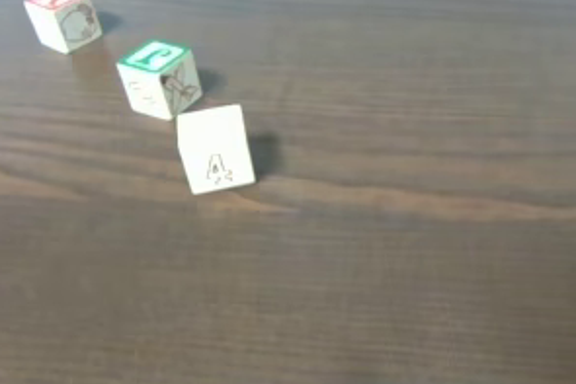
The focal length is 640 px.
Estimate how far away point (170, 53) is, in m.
0.34
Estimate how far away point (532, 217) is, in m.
0.29
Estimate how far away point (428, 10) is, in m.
0.43
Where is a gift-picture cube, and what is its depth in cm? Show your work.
Pixel: (157, 69)
Opposite edges: (128, 92), (194, 68)
Size in pixels = sqrt((194 - 128)^2 + (92 - 68)^2) = 70 px
Actual size: about 3.8 cm
Distance from the camera = focal length * actual size / size in pixels = 640 * 3.8 / 70 = 34.7 cm
